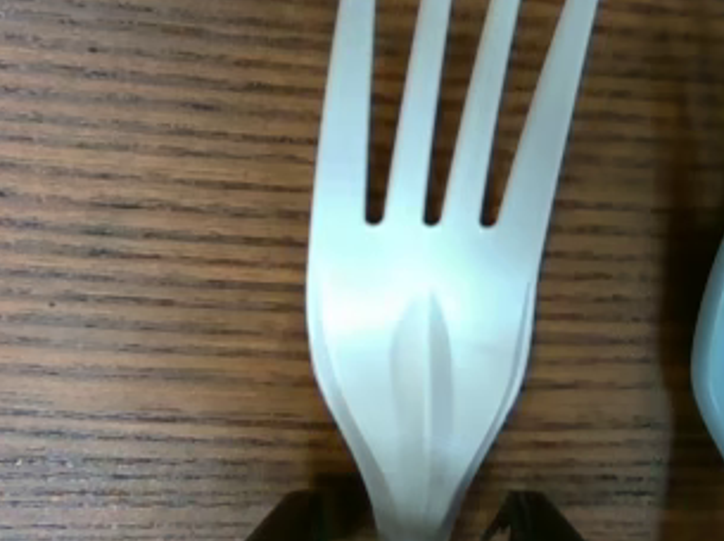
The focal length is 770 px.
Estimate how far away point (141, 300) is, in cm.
8.9
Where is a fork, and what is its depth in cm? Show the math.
Location: (418, 288)
Opposite edges: (308, 277), (529, 321)
Size in the image = sqrt((529 - 308)^2 + (321 - 277)^2) = 225 px
Real size ≈ 2.6 cm
Distance = focal length * real size / size in the image = 770 * 2.6 / 225 = 8.9 cm
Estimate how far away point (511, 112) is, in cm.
8.6
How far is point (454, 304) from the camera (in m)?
0.089
